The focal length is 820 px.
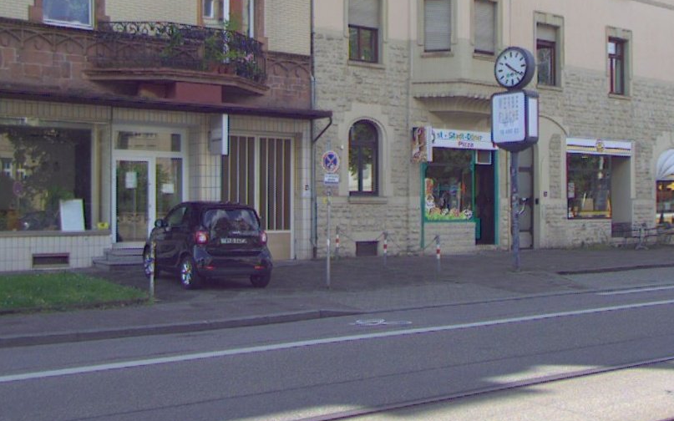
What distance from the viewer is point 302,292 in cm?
1408

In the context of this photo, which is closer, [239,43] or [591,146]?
[239,43]

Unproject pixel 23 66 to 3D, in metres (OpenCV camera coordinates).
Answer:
(-6.57, -2.89, 16.78)

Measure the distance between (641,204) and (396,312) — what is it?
20.7m

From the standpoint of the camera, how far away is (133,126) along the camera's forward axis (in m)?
19.0

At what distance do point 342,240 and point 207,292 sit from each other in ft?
29.7

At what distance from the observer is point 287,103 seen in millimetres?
19802

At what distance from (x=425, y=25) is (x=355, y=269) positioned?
858 cm

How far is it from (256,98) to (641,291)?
9825mm

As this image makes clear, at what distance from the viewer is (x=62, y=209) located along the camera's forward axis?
57.6 feet

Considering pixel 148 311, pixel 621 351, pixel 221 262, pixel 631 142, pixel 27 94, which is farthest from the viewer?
pixel 631 142

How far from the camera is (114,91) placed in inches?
673

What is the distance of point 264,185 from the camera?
68.3ft

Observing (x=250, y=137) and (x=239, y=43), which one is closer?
(x=239, y=43)

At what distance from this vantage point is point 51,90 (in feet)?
53.4

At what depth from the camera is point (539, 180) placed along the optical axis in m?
26.9

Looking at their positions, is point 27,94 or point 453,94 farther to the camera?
point 453,94

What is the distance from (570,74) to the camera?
2807 cm

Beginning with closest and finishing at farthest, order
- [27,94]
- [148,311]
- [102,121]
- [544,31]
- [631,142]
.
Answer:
[148,311]
[27,94]
[102,121]
[544,31]
[631,142]

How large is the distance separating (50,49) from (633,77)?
2121 cm

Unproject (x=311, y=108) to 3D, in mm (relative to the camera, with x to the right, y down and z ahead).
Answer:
(-643, -2440, 20284)

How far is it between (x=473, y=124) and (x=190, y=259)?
12.7 meters

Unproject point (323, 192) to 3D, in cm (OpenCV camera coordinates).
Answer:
(-38, -46, 2160)
